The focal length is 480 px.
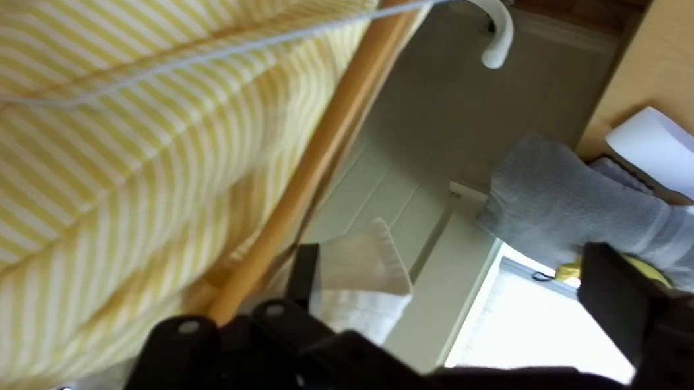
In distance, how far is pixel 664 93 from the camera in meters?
0.650

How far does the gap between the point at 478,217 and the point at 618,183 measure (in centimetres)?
33.1

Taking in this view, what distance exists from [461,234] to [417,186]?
0.539 ft

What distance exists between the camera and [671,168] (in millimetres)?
705

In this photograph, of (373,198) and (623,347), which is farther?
(373,198)

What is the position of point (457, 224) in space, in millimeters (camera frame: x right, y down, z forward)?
(256, 70, 1110)

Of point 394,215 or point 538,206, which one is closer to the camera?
point 538,206

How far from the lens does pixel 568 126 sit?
4.212 feet

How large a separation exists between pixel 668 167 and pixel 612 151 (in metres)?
0.084

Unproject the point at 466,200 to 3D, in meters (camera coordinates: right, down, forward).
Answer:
(0.285, 0.014, 1.149)

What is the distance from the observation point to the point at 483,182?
3.869 feet

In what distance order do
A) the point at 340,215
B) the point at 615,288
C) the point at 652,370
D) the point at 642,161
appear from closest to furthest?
the point at 652,370 < the point at 615,288 < the point at 642,161 < the point at 340,215

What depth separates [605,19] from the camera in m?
1.431

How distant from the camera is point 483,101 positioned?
1339 millimetres

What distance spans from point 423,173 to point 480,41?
55.7 cm

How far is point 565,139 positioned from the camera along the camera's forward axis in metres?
1.256

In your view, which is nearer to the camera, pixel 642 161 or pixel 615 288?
pixel 615 288

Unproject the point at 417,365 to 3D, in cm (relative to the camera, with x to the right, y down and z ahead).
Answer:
(13.7, 32.9, 92.3)

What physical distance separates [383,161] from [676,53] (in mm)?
704

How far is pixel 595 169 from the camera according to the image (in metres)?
0.786

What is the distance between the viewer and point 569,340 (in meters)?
0.975

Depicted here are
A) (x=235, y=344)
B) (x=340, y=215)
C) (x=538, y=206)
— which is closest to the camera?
(x=235, y=344)

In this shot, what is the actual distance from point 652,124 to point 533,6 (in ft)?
3.231
